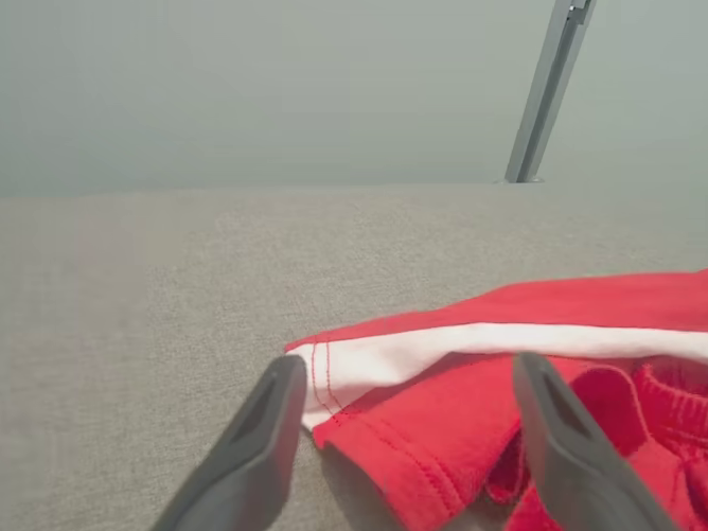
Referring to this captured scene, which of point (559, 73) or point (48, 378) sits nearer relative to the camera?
point (48, 378)

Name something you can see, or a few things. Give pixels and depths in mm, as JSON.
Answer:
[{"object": "red leg hem", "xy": [396, 466], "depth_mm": 158}, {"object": "pale wall", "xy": [162, 43], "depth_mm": 561}]

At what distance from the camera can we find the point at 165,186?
25.51 inches

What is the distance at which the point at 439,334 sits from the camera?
0.635 feet

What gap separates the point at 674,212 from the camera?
18.04 inches

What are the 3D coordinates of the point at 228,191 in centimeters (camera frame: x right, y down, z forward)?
(-8.6, -5.1, 38.0)

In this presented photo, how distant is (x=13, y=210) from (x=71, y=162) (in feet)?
0.978

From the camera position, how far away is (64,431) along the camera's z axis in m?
0.197

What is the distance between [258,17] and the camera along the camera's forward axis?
1.887 feet

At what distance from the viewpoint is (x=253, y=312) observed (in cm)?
26.1

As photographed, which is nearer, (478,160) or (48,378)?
(48,378)

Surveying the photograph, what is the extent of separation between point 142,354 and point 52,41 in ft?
1.418

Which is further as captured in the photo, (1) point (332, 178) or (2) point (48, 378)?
(1) point (332, 178)

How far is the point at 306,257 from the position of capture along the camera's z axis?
12.27 inches

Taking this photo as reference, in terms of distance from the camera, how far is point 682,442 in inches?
6.56

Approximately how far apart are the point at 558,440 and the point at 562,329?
0.123 m

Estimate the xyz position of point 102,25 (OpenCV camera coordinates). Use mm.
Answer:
(-239, -228, 535)

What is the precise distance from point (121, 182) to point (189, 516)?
617 mm
